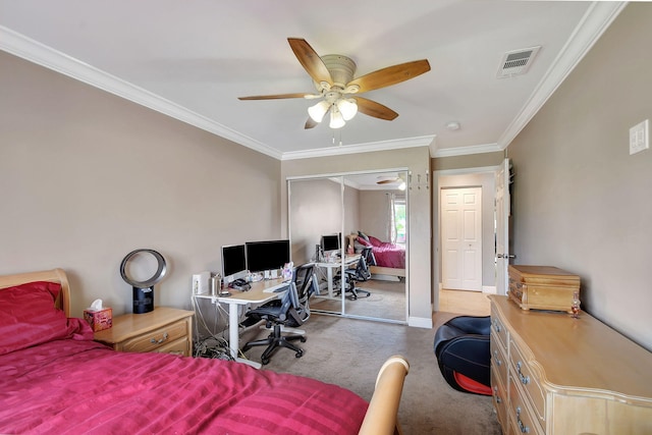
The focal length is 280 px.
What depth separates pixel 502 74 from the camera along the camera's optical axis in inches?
85.7

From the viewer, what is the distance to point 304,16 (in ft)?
5.22

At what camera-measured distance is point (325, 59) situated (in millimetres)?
1919

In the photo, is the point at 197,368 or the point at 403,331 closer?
the point at 197,368

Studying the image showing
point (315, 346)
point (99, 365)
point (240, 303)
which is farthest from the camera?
point (315, 346)

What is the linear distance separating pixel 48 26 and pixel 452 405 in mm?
3767

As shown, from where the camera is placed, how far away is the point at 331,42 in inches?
71.2

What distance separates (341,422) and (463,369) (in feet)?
5.75

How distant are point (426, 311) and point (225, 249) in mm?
2758

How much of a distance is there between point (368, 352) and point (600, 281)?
2.17 meters

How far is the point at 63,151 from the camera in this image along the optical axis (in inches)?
79.9

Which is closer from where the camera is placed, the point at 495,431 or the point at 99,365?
the point at 99,365

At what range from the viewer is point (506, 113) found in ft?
9.63

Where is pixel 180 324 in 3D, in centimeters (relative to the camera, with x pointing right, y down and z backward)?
(-124, 91, -240)

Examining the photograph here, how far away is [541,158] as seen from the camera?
8.28ft

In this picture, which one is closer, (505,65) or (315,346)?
(505,65)

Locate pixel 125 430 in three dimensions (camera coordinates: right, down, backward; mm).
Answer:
(-679, 722, -954)

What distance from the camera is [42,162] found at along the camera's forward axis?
1.92 metres

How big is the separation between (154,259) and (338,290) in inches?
108

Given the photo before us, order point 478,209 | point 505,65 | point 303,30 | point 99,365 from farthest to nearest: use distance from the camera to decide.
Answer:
point 478,209, point 505,65, point 303,30, point 99,365

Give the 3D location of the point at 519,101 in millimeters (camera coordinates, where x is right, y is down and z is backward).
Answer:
(1809, -1088, -2635)

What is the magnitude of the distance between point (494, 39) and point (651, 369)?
1846 mm

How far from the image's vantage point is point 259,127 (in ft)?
11.2
